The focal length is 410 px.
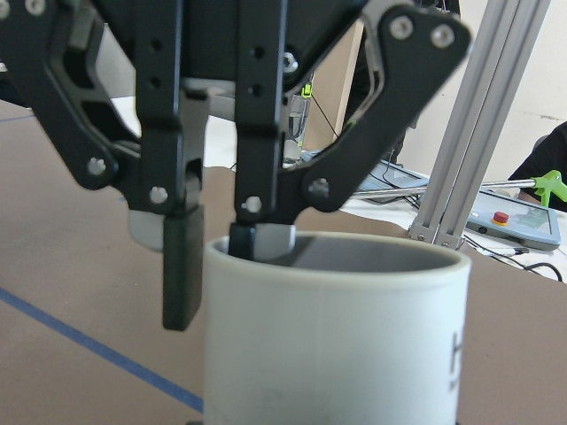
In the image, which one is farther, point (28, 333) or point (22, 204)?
point (22, 204)

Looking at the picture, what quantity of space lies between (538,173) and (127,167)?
1557 mm

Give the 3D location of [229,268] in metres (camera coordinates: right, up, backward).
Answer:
(-0.014, -0.015, -0.105)

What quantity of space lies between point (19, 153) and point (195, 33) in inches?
26.71

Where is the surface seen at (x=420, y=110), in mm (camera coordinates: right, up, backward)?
(34, 26, -104)

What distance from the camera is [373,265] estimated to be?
15.8 centimetres

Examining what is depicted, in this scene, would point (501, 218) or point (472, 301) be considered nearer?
point (472, 301)

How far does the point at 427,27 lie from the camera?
9.7cm

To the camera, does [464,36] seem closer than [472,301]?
Yes

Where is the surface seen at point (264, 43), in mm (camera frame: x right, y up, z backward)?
(-5, 41, -101)

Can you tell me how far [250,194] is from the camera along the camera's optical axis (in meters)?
0.113

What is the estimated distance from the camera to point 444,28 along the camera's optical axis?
97 mm

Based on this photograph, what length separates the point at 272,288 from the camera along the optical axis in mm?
98

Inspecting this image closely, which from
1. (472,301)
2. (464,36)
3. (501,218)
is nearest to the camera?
(464,36)

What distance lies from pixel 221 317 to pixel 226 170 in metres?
0.615

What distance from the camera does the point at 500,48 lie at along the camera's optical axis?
455mm

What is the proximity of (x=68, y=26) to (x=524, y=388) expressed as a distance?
41.7 centimetres

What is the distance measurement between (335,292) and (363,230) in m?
0.500

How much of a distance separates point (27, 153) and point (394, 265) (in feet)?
2.254

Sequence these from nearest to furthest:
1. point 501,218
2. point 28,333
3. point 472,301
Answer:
point 28,333 < point 472,301 < point 501,218

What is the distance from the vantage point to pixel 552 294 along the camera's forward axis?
50.7 centimetres

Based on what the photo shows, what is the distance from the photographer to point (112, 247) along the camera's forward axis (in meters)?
0.454

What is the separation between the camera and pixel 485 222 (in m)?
0.881
